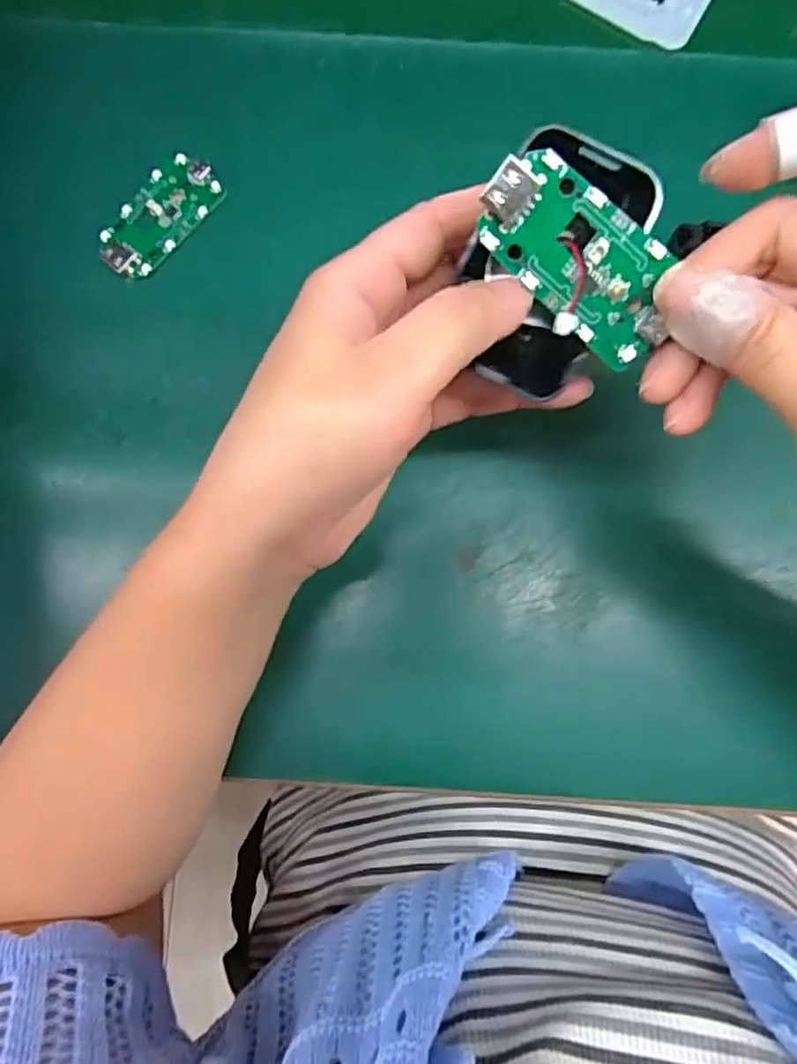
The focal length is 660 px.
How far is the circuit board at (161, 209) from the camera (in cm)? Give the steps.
Opposite edges: (208, 163), (107, 268)
Real span ≈ 6.8 cm
Span in pixels = √((208 - 107)² + (268 - 163)²) = 146 px
Distance = focal length × real span / span in pixels = 660 × 6.8 / 146 = 30.7 cm
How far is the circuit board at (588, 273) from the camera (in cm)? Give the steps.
Opposite edges: (487, 187), (664, 338)
Real span ≈ 6.4 cm
Span in pixels = √((664 - 487)² + (338 - 187)²) = 233 px
Distance = focal length × real span / span in pixels = 660 × 6.4 / 233 = 18.1 cm
